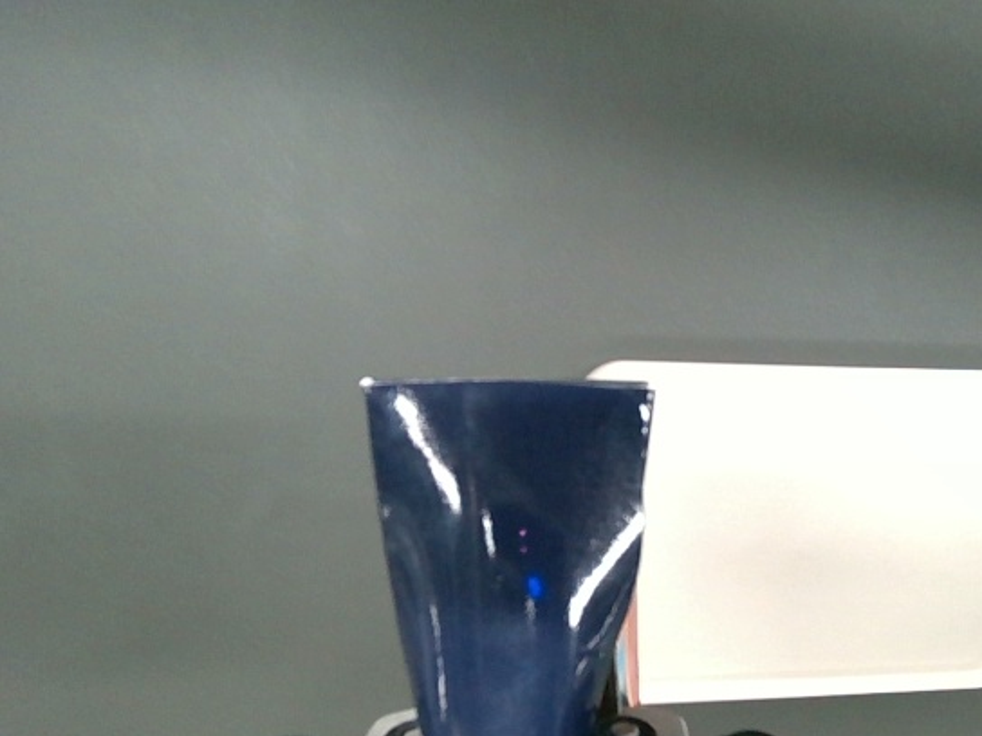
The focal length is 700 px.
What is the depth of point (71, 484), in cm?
43.8
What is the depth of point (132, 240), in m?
0.418
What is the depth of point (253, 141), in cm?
41.9
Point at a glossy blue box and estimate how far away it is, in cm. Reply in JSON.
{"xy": [513, 578], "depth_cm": 9.6}
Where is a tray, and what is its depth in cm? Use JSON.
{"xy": [847, 534], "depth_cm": 50.9}
